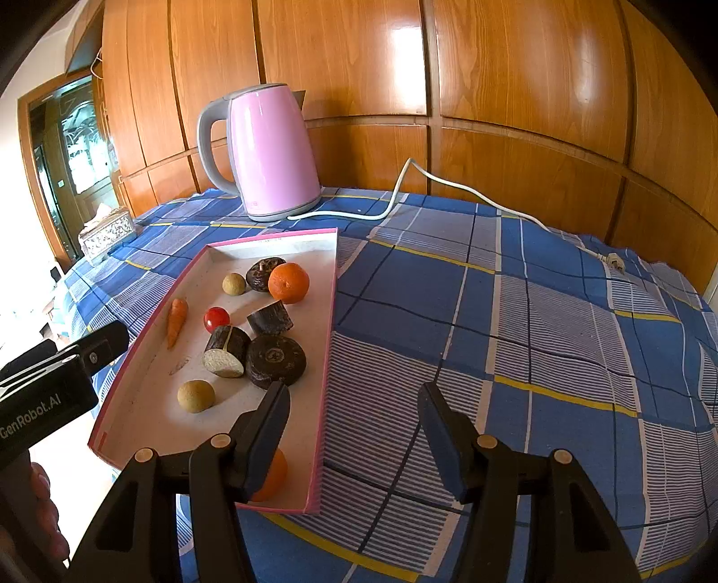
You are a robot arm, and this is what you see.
Between pixel (568, 447) and pixel (242, 425), the one that comes first in depth is pixel (242, 425).
Along the camera's viewing axis, pixel (361, 434) is 6.6 inches out.
The estimated depth of the dark disc-shaped fruit at (276, 361) from the camera is 7.3 inches.
